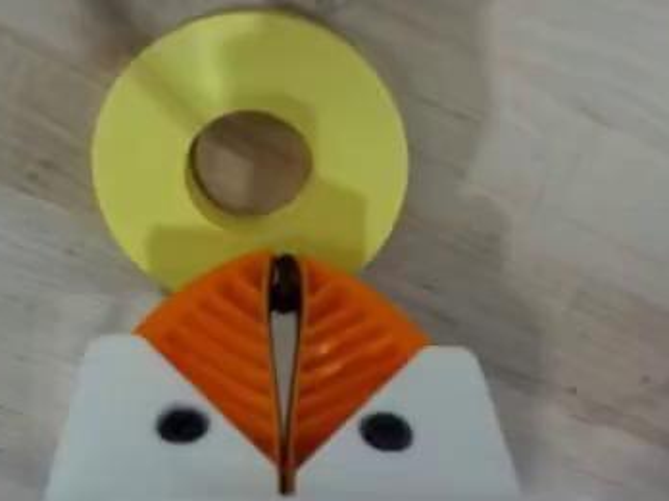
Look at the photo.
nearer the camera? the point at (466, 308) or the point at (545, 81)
the point at (545, 81)
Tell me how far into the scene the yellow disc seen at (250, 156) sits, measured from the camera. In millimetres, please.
207 mm
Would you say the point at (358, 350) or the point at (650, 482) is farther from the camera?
the point at (650, 482)
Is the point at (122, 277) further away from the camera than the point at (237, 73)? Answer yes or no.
yes
